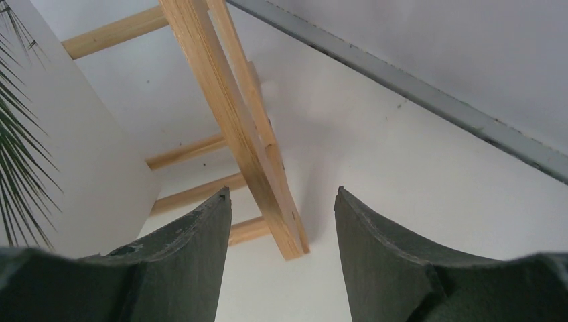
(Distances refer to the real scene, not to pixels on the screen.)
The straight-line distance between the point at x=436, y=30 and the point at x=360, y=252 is 23.8 cm.
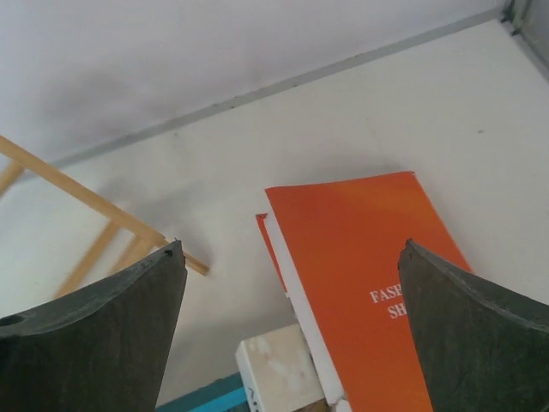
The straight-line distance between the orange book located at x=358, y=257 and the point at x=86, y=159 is 46.2 cm.
